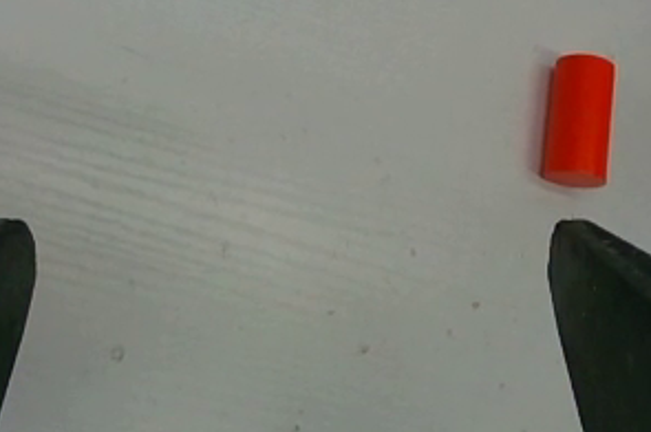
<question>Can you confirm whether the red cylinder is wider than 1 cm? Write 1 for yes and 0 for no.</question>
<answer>1</answer>
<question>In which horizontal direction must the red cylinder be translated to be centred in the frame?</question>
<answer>left</answer>
